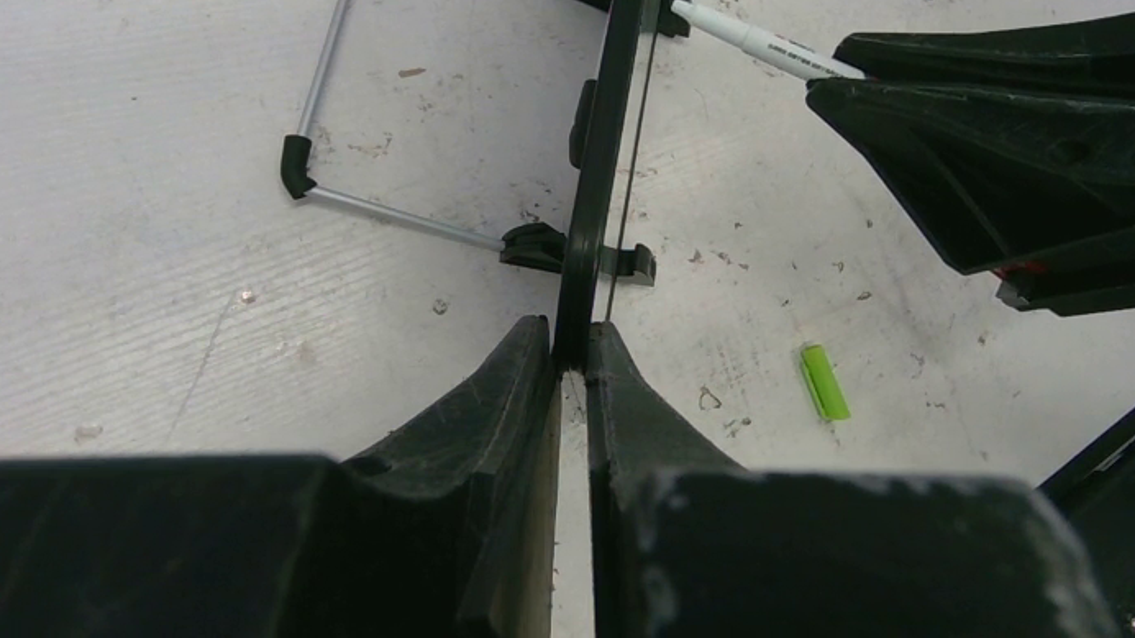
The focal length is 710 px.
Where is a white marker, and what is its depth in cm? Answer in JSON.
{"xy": [755, 40], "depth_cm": 24.2}
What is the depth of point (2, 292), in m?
0.250
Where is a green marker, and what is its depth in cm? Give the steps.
Location: (827, 399)
Endpoints: (806, 346), (837, 418)
Span in pixels = √((837 - 806)² + (418 - 346)²) = 78 px
Physical span ≈ 4.1 cm
Depth = focal length · physical span / span in pixels = 710 · 4.1 / 78 = 37.3 cm
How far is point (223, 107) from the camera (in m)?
0.291
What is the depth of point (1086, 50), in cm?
19.4
